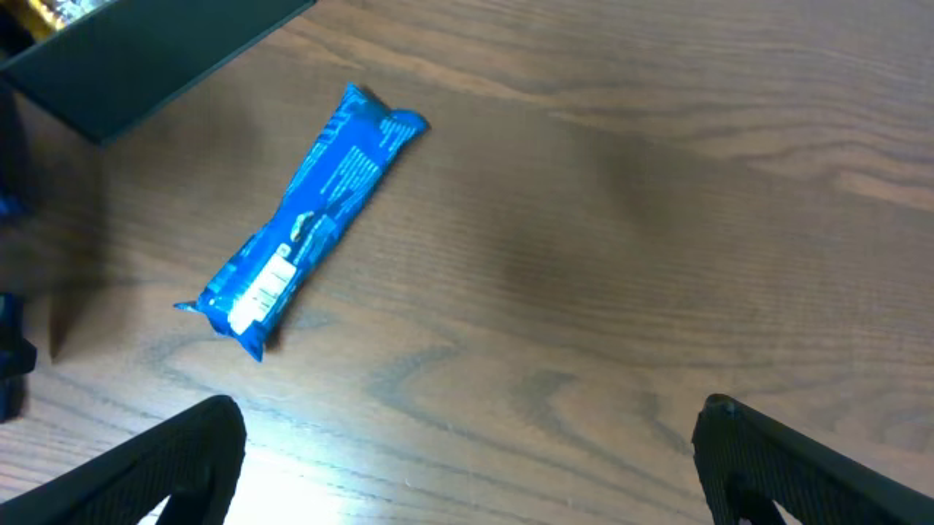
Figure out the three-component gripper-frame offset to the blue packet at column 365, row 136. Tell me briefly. Looks like 2.4 inches to the left, 0.8 inches up and 8.6 inches forward.
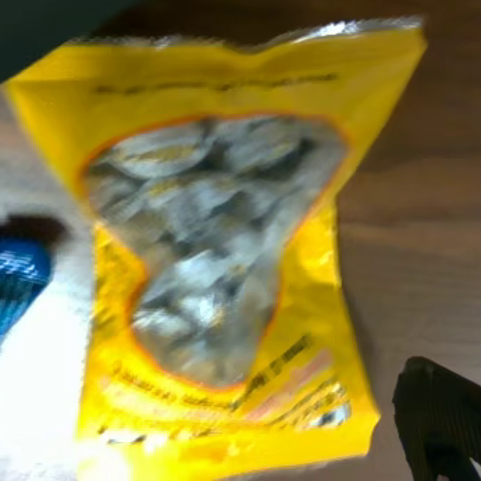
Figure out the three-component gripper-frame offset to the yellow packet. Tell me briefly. Looks like 0.3 inches to the right, 1.7 inches up and 1.8 inches forward.
